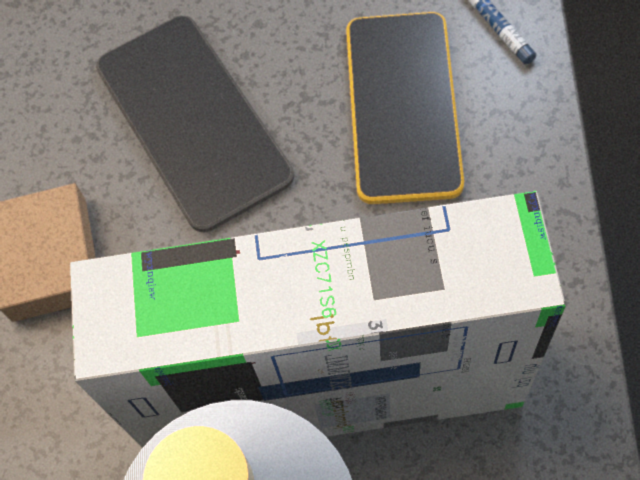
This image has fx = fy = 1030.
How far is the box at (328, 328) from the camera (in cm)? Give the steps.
Physical span: about 21.8 cm
Endpoints: (74, 368), (562, 293)
Span in pixels = sqrt((562 - 74)^2 + (368 - 293)^2) = 494 px
Distance = focal length * physical span / span in pixels = 1030 * 21.8 / 494 = 45.5 cm
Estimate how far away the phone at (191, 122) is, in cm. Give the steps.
Physical span: about 7.8 cm
Endpoints: (145, 151), (242, 92)
Span in pixels = sqrt((242 - 145)^2 + (151 - 92)^2) = 114 px
Distance = focal length * physical span / span in pixels = 1030 * 7.8 / 114 = 70.5 cm
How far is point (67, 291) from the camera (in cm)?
63.0
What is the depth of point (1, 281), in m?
0.635
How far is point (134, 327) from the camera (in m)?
0.460
